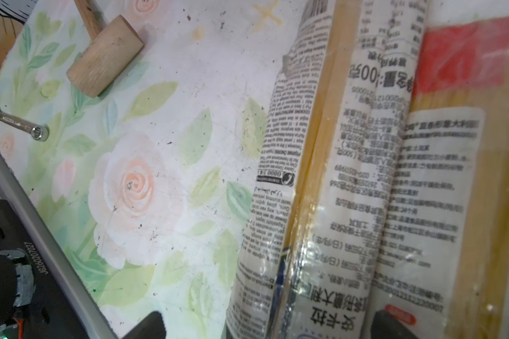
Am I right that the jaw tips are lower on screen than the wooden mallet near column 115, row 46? Yes.
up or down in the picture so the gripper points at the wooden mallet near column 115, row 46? Up.
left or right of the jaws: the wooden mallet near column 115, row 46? Left.
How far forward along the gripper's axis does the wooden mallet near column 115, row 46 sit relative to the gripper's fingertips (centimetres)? 17.3 cm.
